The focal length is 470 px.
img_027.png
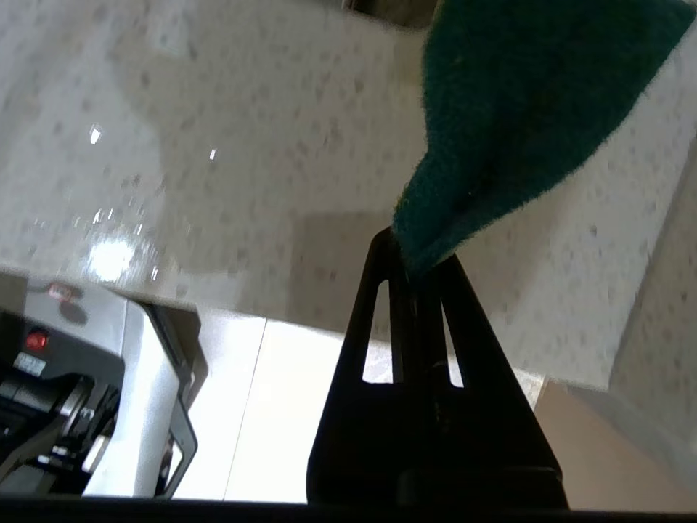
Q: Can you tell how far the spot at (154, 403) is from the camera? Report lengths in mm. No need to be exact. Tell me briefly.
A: Close to 772 mm.
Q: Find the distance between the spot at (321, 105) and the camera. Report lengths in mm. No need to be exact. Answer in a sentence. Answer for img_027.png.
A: It's about 146 mm away.
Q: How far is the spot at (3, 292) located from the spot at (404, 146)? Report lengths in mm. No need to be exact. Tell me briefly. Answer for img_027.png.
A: Estimated: 803 mm.
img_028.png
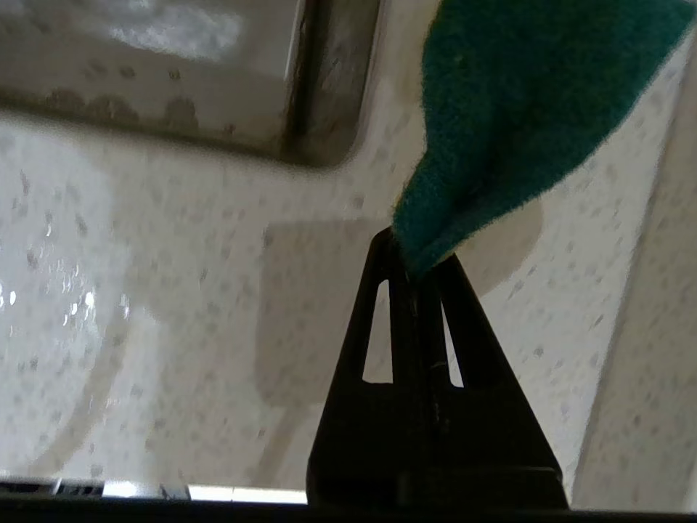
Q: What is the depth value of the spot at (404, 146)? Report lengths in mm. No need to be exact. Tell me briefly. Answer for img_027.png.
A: Estimated at 153 mm.
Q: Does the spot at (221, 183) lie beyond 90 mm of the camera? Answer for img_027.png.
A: Yes
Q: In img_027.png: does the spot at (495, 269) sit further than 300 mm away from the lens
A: No
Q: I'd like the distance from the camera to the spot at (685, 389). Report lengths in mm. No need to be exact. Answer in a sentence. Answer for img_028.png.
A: I'd estimate 140 mm.
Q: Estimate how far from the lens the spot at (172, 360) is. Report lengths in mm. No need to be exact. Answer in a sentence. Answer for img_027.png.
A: It's about 767 mm away.
